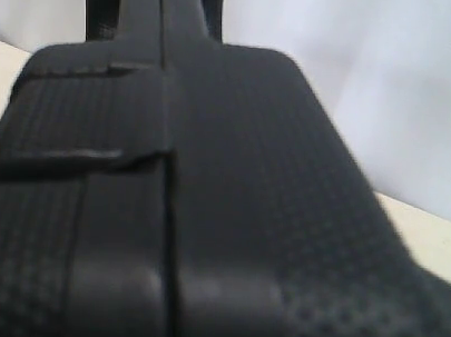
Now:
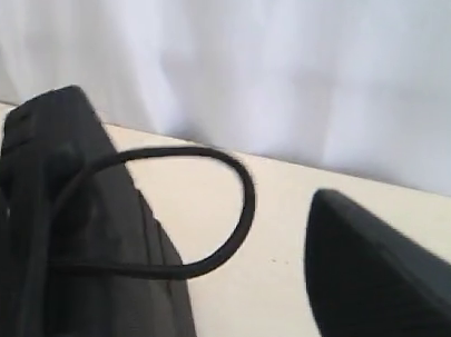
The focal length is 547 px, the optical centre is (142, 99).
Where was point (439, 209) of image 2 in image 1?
[446, 229]
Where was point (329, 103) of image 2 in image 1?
[340, 88]
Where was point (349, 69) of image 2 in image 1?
[374, 48]
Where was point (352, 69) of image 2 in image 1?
[378, 49]
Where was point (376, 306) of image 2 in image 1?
on the gripper
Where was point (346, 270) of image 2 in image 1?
on the gripper
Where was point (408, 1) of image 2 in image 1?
out of view
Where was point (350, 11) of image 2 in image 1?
out of view
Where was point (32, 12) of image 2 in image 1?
out of view
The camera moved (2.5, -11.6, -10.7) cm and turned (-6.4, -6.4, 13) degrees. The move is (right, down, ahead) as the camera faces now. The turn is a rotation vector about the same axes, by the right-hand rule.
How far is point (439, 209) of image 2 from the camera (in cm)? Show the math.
In image 1: (446, 229)
Lens distortion: small
With the camera's turn undone = (446, 229) rotated by (6.4, 6.4, -13) degrees = (543, 91)
Disparity in y = 91 − 209 = -118 px
Pixels from centre = 91 − 99 = -8 px
Depth = (focal length × move down − pixels from centre × move ahead) / disparity = (547 × (-11.6) − (-8) × (-10.7)) / (-118) = (-6345.2 − 85.6) / (-118) = -6430.8 / (-118) = 54.5 cm
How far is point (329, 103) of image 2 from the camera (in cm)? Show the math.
In image 1: (340, 88)
Lens distortion: small
With the camera's turn undone = (340, 88) rotated by (6.4, 6.4, -13) degrees = (400, -30)
Disparity in y = -30 − 103 = -133 px
Pixels from centre = -30 − 99 = -129 px
Depth = (focal length × move down − pixels from centre × move ahead) / disparity = (547 × (-11.6) − (-129) × (-10.7)) / (-133) = (-6345.2 − 1380.3) / (-133) = -7725.5 / (-133) = 58.1 cm
